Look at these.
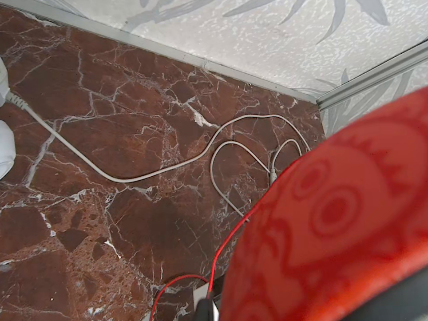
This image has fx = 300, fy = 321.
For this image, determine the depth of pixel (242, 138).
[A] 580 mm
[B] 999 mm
[A] 580 mm
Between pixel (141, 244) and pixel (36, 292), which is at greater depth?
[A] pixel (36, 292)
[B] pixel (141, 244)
[B] pixel (141, 244)
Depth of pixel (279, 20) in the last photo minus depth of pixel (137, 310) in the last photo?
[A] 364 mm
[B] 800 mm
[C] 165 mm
[C] 165 mm
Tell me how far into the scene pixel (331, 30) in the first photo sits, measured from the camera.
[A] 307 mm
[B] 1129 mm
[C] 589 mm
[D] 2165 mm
[C] 589 mm
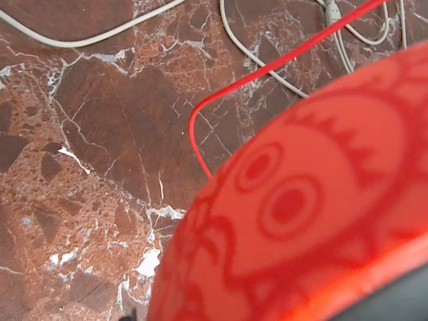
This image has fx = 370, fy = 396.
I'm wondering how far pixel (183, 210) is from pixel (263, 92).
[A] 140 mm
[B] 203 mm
[A] 140 mm
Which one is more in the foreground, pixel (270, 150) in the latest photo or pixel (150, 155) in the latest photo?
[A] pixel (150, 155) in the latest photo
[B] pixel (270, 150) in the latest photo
[B] pixel (270, 150) in the latest photo
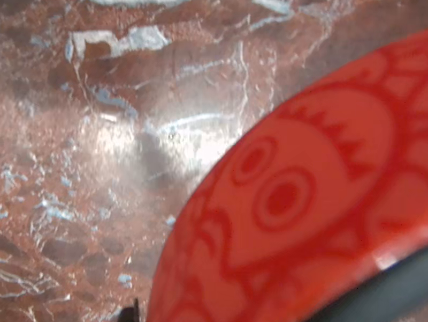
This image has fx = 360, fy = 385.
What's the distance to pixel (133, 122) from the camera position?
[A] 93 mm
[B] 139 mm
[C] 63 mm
[B] 139 mm
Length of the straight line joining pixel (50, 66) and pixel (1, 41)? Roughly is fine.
18 mm.
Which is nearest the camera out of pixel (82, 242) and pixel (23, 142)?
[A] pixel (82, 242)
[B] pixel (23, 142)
[B] pixel (23, 142)
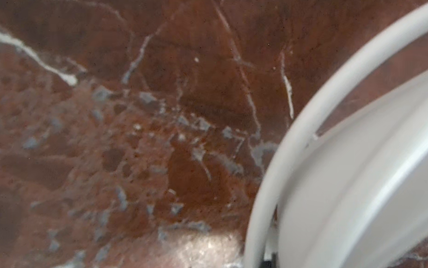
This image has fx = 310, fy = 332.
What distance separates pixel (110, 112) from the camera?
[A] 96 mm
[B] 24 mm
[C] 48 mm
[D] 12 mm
[A] 96 mm
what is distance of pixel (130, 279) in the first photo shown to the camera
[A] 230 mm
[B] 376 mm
[B] 376 mm
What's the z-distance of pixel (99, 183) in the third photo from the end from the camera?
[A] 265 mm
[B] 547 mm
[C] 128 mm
[A] 265 mm
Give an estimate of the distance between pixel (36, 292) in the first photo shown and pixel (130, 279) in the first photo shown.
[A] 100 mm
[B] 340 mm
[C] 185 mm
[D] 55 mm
[A] 100 mm
